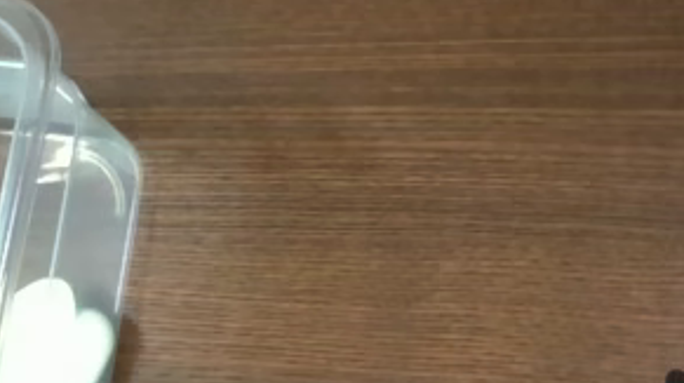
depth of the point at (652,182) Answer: approx. 0.257 metres
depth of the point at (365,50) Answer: approx. 0.276 metres
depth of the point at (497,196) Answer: approx. 0.261 metres
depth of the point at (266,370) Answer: approx. 0.257 metres
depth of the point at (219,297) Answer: approx. 0.263 metres
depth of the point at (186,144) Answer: approx. 0.275 metres
